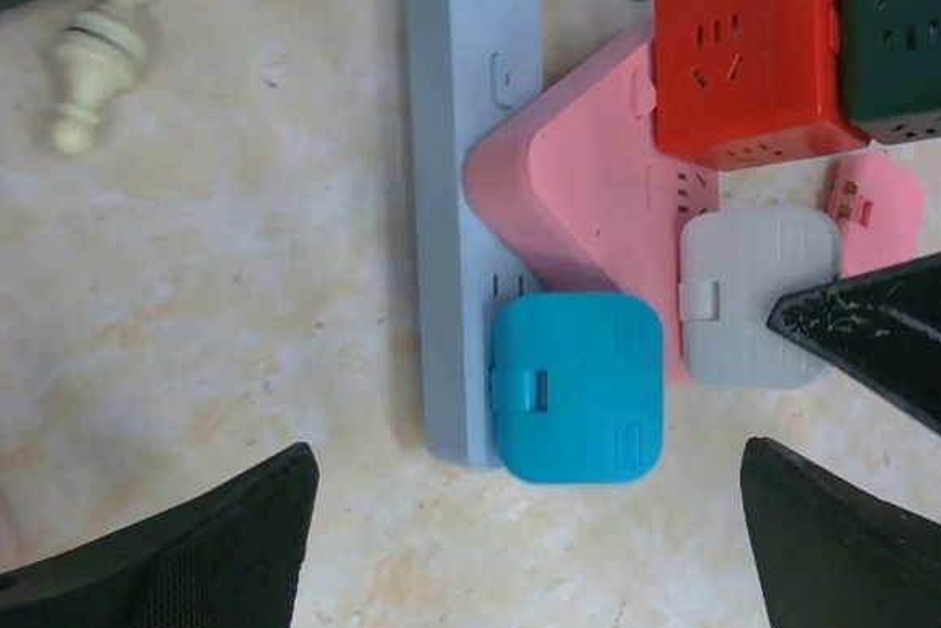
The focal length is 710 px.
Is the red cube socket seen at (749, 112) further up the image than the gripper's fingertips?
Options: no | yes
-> yes
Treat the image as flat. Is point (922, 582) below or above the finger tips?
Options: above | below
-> below
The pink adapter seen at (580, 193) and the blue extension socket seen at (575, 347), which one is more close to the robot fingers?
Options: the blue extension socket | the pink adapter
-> the blue extension socket
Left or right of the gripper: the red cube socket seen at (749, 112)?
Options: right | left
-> right
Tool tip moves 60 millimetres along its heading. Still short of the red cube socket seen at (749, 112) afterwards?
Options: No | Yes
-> Yes
